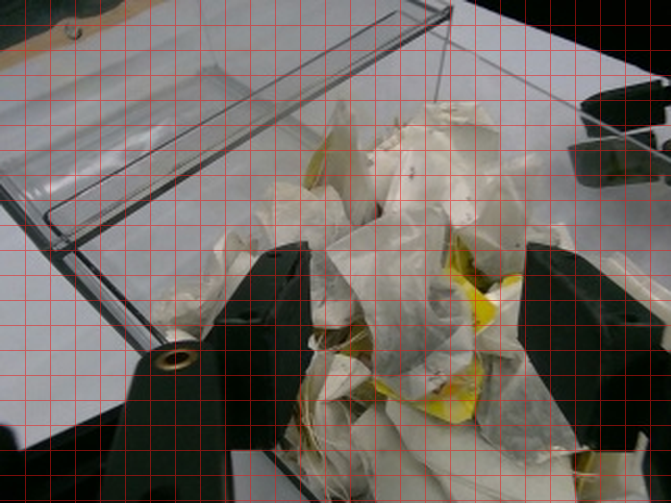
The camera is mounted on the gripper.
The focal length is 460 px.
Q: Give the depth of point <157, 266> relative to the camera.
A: Seen from the camera, point <157, 266> lies at a depth of 23.8 cm.
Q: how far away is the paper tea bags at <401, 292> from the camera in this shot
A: From the lens, the paper tea bags at <401, 292> is about 13.7 cm away.
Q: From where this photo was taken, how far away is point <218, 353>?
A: From the viewpoint of this photo, point <218, 353> is 7.2 cm away.
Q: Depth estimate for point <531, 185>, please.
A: Point <531, 185> sits 14.3 cm from the camera.
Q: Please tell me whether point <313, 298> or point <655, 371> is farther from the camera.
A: Comparing how far point <313, 298> and point <655, 371> are from the camera, the farther is point <313, 298>.
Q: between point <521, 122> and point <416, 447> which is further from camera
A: Of point <521, 122> and point <416, 447>, the camera is farther from point <521, 122>.
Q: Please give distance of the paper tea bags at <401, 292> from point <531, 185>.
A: distance from the paper tea bags at <401, 292> to point <531, 185> is roughly 5.5 cm
